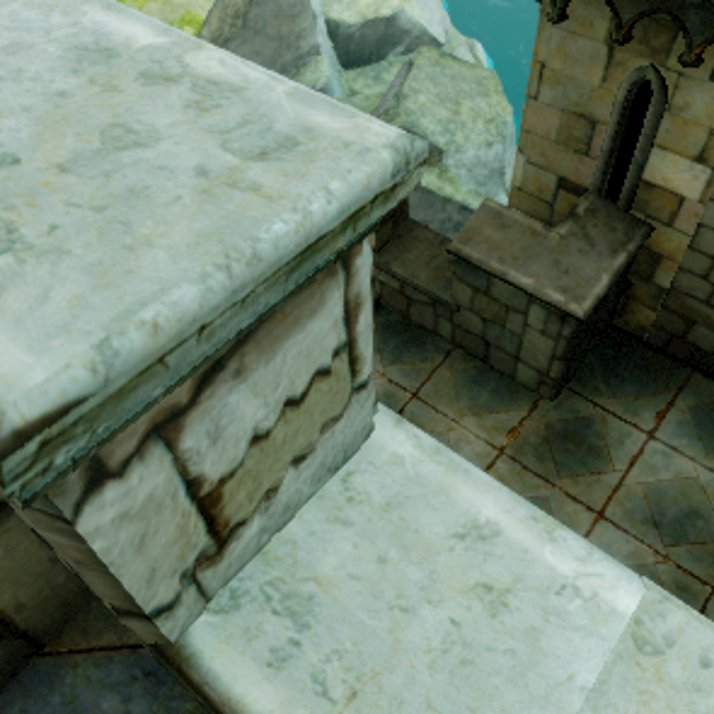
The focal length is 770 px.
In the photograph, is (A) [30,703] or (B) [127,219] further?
(A) [30,703]

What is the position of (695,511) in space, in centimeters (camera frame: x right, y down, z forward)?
(293, 131, 733)

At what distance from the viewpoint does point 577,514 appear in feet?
24.1

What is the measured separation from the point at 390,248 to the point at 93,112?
23.5 ft

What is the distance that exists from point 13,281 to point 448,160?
22.2m

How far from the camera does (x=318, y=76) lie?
82.9ft

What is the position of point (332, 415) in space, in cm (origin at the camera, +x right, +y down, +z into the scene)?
(-5, 10, 142)

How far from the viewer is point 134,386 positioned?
0.78 meters

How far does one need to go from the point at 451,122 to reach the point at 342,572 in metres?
22.4

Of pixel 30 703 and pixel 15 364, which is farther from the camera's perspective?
pixel 30 703

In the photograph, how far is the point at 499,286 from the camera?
711 centimetres

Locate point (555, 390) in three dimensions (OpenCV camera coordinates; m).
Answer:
(1.87, 0.28, 7.78)

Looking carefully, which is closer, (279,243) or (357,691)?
(279,243)

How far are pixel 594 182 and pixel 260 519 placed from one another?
6494 mm

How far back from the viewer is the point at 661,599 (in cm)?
150

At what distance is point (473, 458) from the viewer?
7.64 m

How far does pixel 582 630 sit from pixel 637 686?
0.37 ft

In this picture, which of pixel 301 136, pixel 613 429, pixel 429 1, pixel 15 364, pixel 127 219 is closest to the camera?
pixel 15 364

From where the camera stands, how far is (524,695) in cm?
136

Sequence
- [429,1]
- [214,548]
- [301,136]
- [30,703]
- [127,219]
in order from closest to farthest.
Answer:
[127,219] → [301,136] → [214,548] → [30,703] → [429,1]

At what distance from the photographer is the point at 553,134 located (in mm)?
7082

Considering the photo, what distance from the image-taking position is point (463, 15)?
153 ft

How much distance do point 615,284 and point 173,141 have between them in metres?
6.85
